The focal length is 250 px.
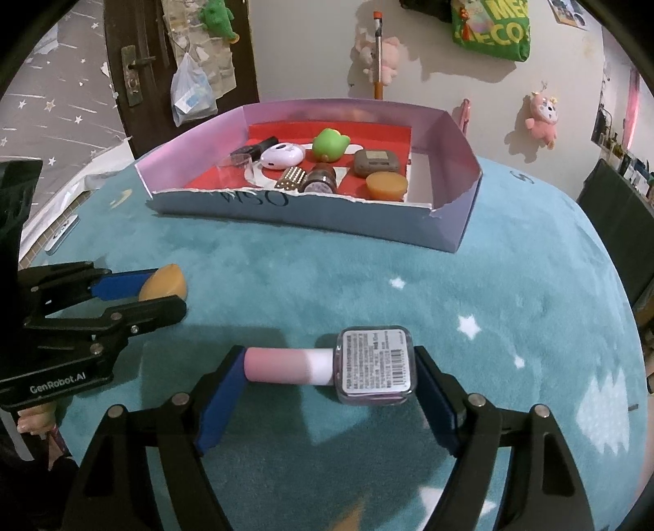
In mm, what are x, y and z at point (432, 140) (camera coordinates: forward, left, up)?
(283, -144, 197)

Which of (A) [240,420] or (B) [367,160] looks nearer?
(A) [240,420]

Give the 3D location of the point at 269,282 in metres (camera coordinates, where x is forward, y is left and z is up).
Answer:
(0.162, 0.038, 0.001)

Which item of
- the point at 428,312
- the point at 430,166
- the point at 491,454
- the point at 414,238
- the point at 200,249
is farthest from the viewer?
the point at 430,166

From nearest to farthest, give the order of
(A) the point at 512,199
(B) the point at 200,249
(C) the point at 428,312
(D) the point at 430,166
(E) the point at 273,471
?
(E) the point at 273,471 → (C) the point at 428,312 → (B) the point at 200,249 → (A) the point at 512,199 → (D) the point at 430,166

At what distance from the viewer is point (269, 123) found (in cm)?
32.5

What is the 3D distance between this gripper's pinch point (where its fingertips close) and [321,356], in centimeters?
2.4

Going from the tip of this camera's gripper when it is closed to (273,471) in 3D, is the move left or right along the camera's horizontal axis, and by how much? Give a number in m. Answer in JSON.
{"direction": "left", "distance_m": 0.026}

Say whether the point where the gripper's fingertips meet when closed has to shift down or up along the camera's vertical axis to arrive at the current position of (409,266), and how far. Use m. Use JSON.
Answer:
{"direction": "up", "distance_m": 0.048}

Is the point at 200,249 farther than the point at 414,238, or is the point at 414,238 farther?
the point at 200,249

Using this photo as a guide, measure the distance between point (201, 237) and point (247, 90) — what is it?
49.84 inches

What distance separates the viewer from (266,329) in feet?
0.459

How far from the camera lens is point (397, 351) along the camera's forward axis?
10.2 centimetres

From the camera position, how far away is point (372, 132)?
298 millimetres

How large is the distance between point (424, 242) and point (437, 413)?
4.93 inches

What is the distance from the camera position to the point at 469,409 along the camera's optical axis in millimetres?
66

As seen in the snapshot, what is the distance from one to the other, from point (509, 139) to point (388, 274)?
1182 millimetres

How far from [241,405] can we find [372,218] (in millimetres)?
139

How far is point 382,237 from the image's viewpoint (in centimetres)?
18.0

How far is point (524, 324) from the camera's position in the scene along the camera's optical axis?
0.416 feet

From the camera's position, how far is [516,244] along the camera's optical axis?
17.6 centimetres

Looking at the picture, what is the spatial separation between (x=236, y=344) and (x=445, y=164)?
26.8 cm

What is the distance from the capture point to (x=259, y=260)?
175 millimetres

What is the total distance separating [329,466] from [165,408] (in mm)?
74

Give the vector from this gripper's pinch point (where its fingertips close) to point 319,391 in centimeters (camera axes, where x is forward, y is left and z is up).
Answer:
(-1.4, 0.5, -1.7)

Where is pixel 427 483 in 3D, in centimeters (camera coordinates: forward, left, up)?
(8.0, -4.5, -9.1)

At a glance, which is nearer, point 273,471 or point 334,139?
point 273,471
